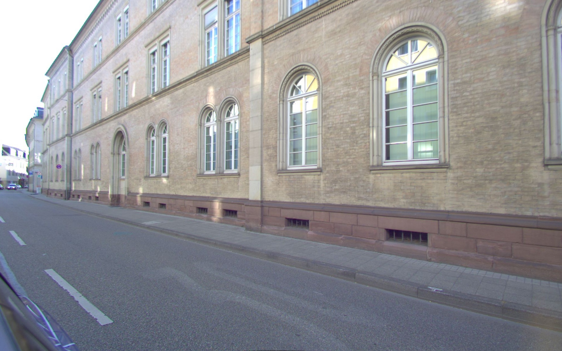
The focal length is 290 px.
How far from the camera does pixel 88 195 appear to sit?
2292 cm

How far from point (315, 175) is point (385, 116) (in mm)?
2180

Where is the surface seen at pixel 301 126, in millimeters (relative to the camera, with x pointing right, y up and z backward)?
(729, 1385, -8735)

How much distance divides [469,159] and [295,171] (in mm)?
3970

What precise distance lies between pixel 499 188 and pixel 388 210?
1.94 meters

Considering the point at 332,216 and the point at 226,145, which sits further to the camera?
the point at 226,145

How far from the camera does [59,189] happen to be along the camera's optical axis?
29729 mm

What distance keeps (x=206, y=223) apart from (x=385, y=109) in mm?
7372

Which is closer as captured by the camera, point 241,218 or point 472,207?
point 472,207

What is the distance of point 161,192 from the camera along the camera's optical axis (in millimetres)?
14292

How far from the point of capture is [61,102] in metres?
30.1

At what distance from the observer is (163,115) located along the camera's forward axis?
14.4 metres

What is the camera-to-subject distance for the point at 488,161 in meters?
4.98

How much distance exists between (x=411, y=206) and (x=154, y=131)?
13.9 m

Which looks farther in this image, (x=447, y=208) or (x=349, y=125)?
(x=349, y=125)

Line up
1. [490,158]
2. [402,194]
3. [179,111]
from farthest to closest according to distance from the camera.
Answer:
[179,111]
[402,194]
[490,158]

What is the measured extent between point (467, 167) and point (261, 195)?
5.31m

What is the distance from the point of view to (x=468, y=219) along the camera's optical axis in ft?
16.7

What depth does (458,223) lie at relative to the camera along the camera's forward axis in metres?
5.21

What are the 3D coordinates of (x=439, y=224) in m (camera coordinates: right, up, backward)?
(3.03, -0.90, -5.43)

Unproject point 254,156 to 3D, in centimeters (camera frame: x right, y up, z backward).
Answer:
(-67, 56, -901)

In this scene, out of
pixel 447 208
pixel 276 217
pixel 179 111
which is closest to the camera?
pixel 447 208

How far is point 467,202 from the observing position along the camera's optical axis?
521cm
